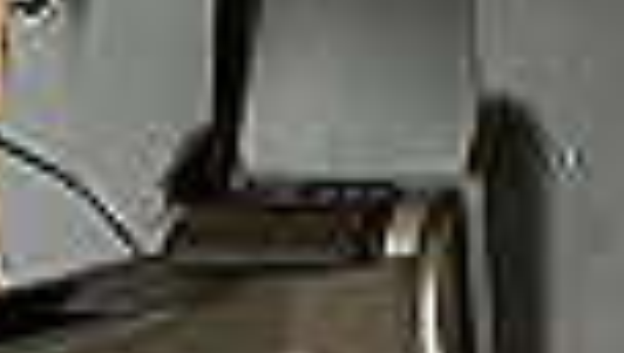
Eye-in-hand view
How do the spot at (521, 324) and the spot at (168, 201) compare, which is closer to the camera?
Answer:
The spot at (521, 324).
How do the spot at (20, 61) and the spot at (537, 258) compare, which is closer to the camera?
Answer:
The spot at (537, 258).
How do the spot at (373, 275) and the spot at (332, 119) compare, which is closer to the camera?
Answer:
The spot at (373, 275).
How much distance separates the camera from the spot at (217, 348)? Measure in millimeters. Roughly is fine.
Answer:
247mm.
